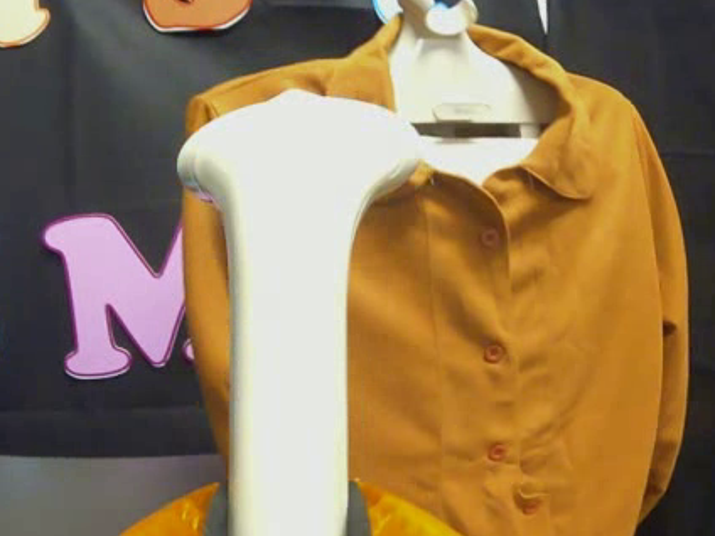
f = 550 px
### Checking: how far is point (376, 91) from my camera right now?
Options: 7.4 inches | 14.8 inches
14.8 inches

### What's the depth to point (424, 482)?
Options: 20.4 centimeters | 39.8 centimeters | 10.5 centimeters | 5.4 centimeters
39.8 centimeters

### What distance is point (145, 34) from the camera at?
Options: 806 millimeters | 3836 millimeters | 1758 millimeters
806 millimeters

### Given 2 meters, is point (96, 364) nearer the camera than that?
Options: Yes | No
Yes

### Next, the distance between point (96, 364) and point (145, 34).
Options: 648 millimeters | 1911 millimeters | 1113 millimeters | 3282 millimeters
648 millimeters

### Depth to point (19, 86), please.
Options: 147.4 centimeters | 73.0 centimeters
73.0 centimeters

